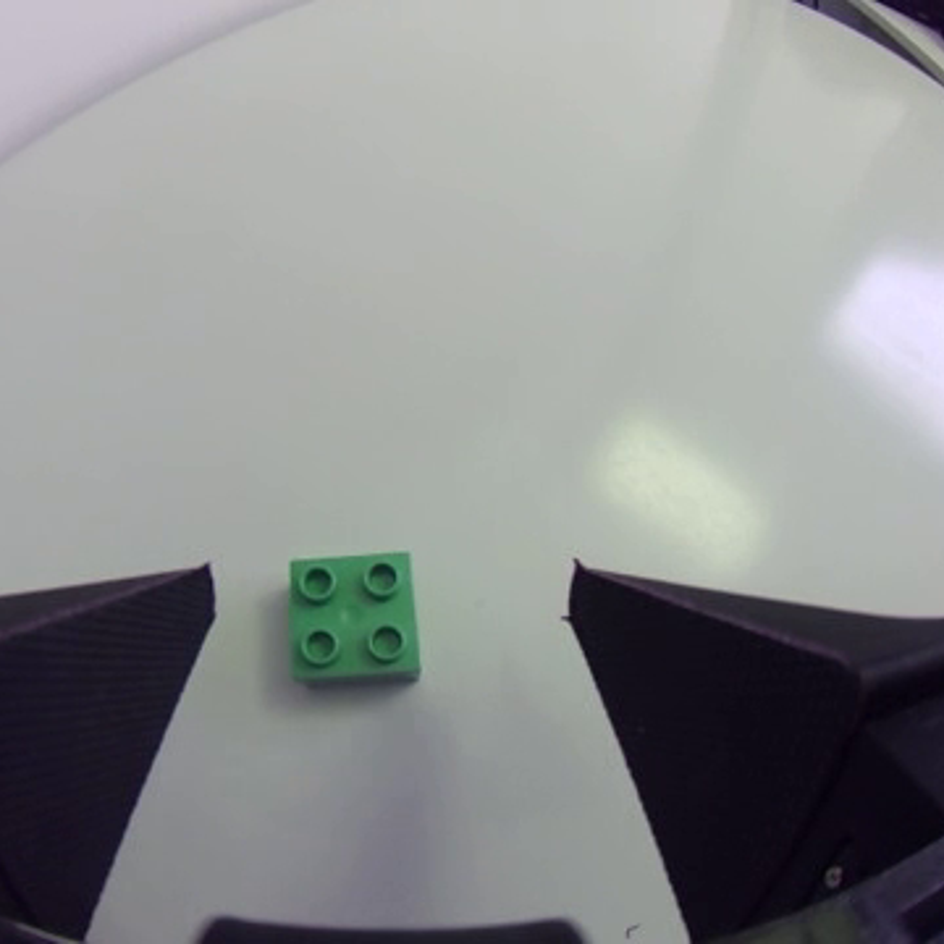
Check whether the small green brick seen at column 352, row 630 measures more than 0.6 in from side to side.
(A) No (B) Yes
(B) Yes
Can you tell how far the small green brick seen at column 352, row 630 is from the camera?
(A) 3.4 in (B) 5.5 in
(B) 5.5 in
